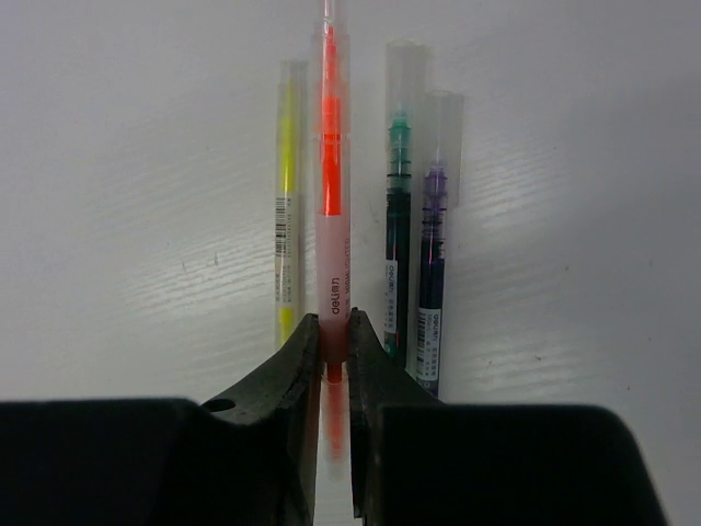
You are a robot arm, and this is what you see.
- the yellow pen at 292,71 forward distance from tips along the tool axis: 3.7 in.
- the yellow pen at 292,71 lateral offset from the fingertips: Left: 0.7 in.
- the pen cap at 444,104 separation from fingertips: 3.7 in.
